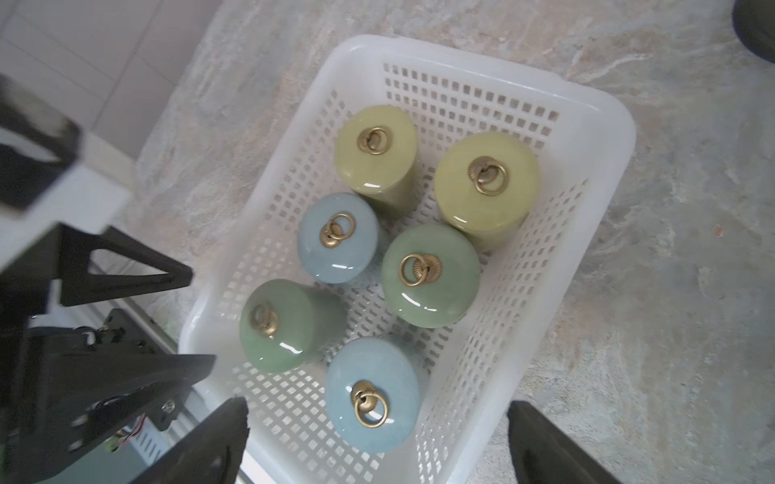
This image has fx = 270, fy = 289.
Q: After giving the photo a quarter turn to the left, is the gripper below or above the green jar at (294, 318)?
A: above
Q: If the robot visits the green jar first and then the tea canister at (488, 174), which way does it travel between them, right or left?
A: right
